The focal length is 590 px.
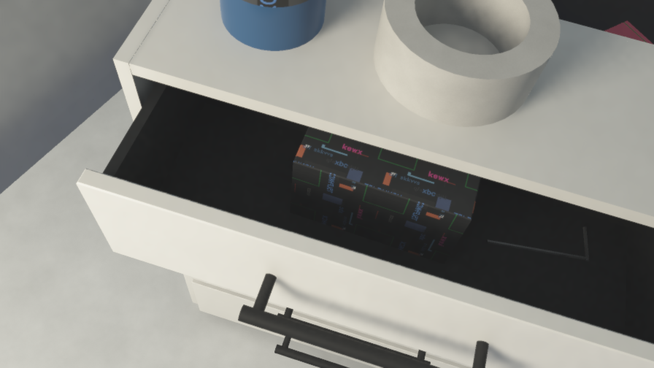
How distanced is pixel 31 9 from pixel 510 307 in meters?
0.793

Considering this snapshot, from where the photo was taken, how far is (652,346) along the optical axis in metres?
0.342

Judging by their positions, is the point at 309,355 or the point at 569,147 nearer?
the point at 569,147

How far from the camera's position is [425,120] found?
39.6 centimetres

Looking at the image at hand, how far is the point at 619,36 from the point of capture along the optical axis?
1.486ft

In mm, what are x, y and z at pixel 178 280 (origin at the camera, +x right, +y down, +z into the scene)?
(-207, 135, 828)

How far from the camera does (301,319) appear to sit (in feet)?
2.299

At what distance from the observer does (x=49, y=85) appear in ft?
3.133

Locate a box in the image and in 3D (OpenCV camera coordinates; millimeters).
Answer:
(382, 194), at (38, 7, 414)

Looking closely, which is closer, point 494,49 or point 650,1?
point 494,49

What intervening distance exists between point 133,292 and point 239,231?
517 mm

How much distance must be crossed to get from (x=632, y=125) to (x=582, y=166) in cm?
5.7

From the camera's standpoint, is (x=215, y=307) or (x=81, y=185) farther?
(x=215, y=307)

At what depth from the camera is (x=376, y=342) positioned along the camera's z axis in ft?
2.270

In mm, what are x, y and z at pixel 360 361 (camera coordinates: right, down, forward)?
(43, 232, 774)

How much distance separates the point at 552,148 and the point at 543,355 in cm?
13.4

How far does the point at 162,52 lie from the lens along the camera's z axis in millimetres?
407

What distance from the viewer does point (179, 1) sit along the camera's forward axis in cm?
43.4
